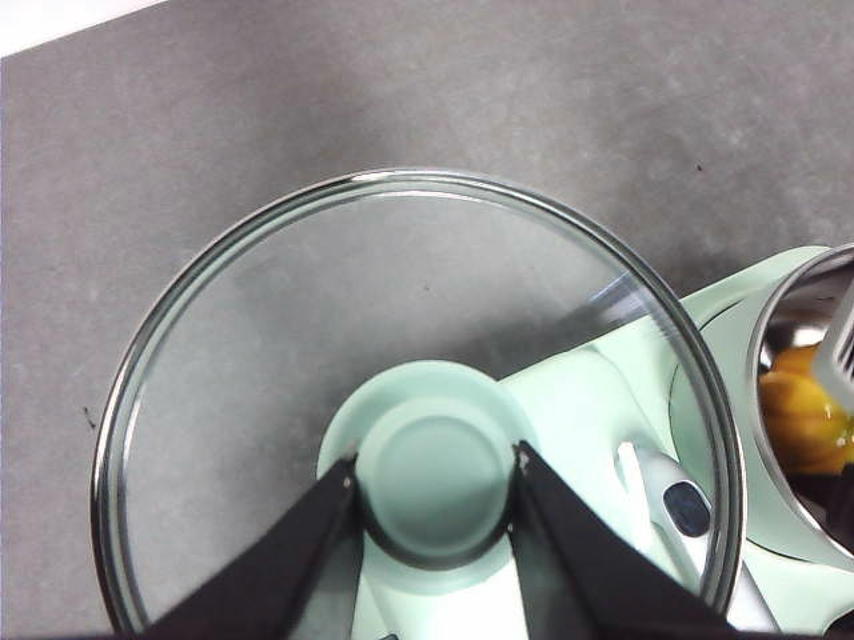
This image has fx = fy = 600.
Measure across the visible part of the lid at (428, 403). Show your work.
Real size: about 15.2 cm
Endpoints: (108, 403), (725, 403)
Size in the image = 725 - 108 = 617 px
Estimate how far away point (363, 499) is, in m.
0.11
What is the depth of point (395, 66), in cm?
45.9
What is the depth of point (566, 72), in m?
0.46
